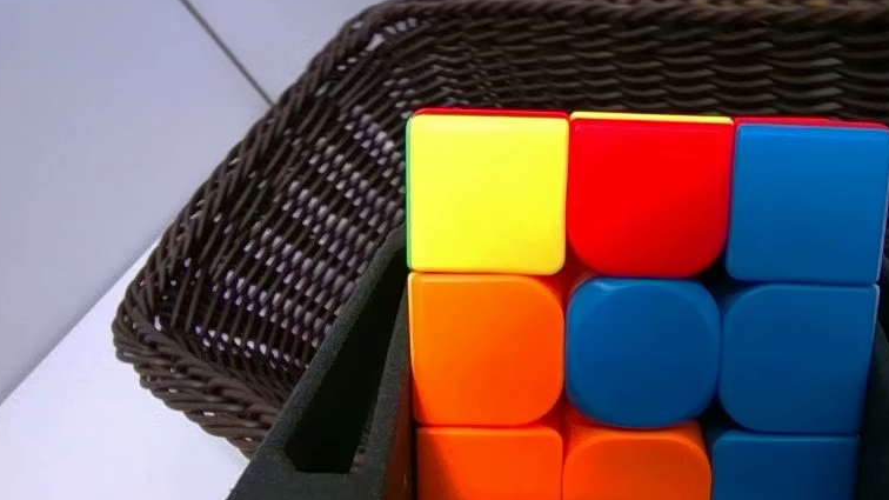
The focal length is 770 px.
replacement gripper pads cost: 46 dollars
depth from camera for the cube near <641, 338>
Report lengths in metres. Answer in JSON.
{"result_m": 0.096}

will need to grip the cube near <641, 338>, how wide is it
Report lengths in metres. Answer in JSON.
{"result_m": 0.019}

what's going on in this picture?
a colorful puzzle cube is held between dark gripper jaws above a dark brown woven basket on a pale surface.

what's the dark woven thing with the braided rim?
a wicker-style basket

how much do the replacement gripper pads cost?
46 dollars

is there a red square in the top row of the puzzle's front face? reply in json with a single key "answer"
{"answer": "yes"}

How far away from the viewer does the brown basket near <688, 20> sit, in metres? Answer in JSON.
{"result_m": 0.258}

